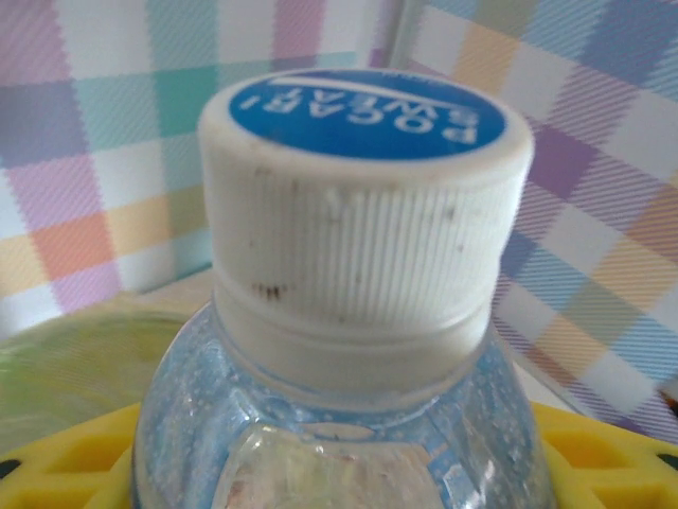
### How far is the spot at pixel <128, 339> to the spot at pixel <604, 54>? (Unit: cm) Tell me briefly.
Around 64.4 centimetres, point to point.

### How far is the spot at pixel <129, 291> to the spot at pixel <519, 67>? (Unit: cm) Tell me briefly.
Around 69.7 centimetres, point to point.

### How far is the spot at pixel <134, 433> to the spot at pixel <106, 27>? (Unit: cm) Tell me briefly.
Around 49.5 centimetres, point to point.

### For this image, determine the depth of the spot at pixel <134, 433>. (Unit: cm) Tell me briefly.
Depth: 7.2 centimetres.

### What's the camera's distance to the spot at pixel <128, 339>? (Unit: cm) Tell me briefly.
Roughly 31.9 centimetres from the viewpoint.

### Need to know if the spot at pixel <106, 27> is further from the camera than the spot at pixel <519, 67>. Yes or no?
No.

